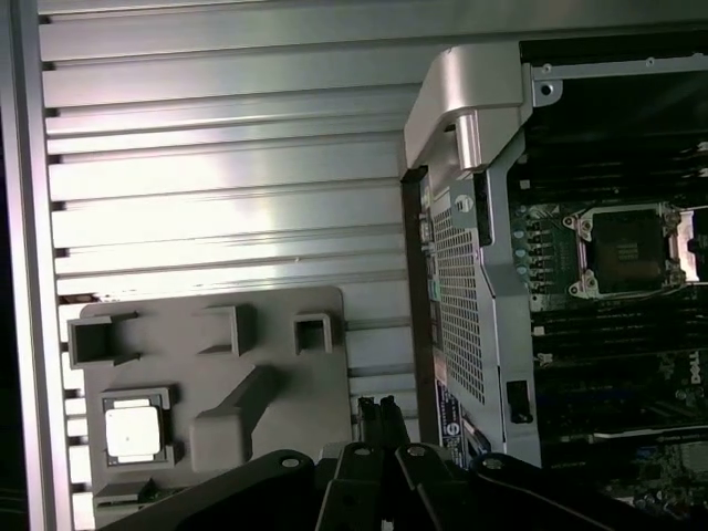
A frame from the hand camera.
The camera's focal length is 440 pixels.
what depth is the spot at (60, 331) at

36.8 centimeters

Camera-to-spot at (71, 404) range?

36.6 centimeters

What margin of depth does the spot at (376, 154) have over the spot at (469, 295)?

12.8 centimeters

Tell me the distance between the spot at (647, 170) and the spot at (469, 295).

23.1 centimeters

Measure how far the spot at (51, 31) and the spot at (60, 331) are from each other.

25.5 centimeters

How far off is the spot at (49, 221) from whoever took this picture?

36.9 centimeters

